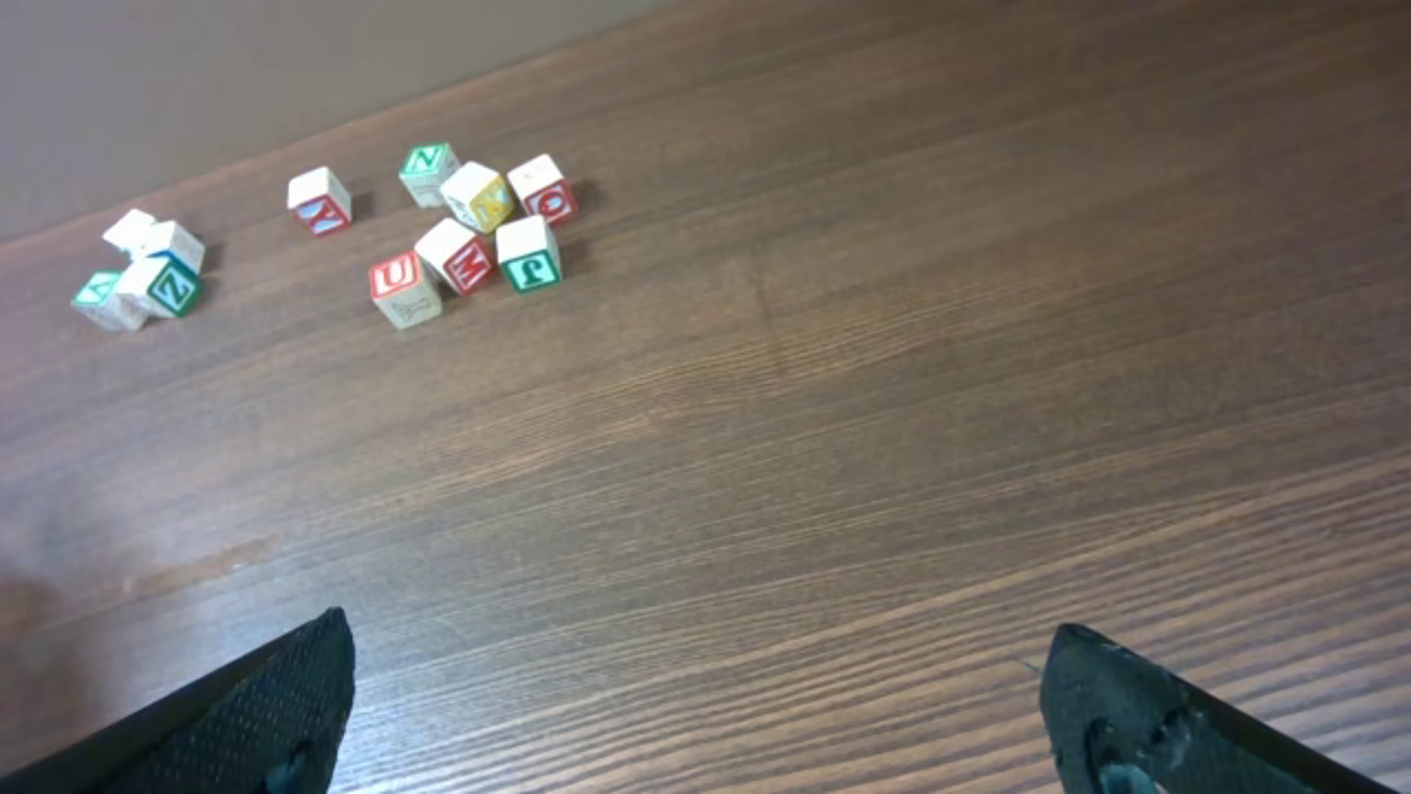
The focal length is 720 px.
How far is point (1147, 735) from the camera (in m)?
0.073
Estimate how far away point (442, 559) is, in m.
0.354
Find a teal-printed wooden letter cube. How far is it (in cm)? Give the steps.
Position in the image: (525, 243)
Endpoints: (519, 222), (538, 287)
Size in pixels = sqrt((538 - 519)^2 + (287 - 222)^2) = 68 px
Physical size: about 4.0 cm
Depth = focal length * physical size / size in pixels = 720 * 4.0 / 68 = 42.4 cm
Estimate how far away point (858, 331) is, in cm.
37.6
